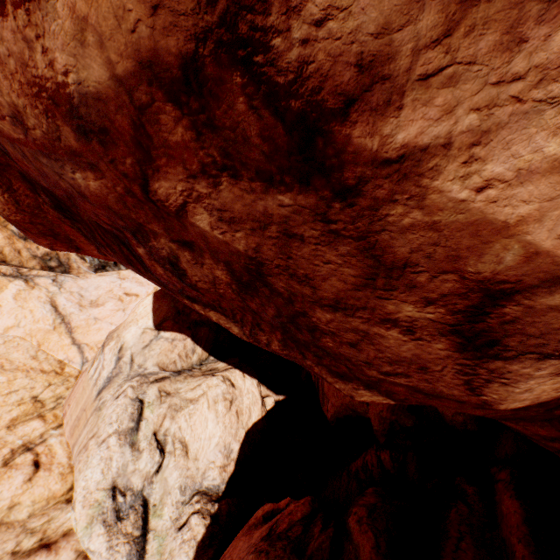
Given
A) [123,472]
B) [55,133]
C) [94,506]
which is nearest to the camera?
[55,133]

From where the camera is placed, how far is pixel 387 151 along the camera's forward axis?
3.71 feet

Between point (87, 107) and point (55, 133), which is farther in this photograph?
point (55, 133)

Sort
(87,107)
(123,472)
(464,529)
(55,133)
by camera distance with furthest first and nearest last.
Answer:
1. (123,472)
2. (464,529)
3. (55,133)
4. (87,107)

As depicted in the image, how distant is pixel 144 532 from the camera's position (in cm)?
780

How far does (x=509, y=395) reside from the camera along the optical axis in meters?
2.11

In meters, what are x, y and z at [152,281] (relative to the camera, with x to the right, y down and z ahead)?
(-2.05, 0.02, 4.52)

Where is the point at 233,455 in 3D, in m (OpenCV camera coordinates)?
(-1.68, 6.31, 10.07)

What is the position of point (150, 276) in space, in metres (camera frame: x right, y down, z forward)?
(-1.79, -0.05, 3.86)

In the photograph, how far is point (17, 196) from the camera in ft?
11.8

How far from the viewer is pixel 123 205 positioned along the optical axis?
2201mm

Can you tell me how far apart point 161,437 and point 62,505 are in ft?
14.2

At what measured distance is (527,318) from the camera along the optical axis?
4.98 ft

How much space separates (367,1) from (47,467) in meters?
14.8

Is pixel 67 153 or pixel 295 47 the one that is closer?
pixel 295 47

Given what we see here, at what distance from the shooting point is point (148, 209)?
216 cm

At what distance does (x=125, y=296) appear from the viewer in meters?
15.4

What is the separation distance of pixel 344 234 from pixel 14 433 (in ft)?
49.6

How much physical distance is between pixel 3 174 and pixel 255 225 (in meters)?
3.54

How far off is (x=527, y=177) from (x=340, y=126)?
739 mm

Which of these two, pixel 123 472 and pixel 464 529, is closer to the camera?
pixel 464 529

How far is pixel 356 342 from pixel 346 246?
3.60ft

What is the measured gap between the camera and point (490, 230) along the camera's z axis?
1.22 meters
